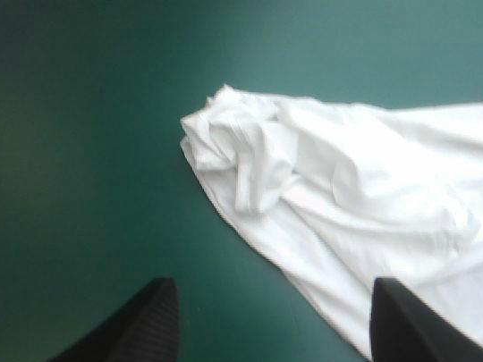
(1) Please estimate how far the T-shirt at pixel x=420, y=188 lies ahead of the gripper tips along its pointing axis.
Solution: 259 mm
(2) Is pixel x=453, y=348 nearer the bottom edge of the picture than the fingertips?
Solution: yes
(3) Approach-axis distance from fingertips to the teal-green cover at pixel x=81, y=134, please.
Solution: 283 mm
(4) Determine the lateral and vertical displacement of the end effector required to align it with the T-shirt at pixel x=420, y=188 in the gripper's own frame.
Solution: right 128 mm, down 61 mm
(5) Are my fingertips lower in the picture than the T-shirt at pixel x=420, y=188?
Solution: yes
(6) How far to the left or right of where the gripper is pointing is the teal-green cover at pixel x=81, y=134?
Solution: left 167 mm
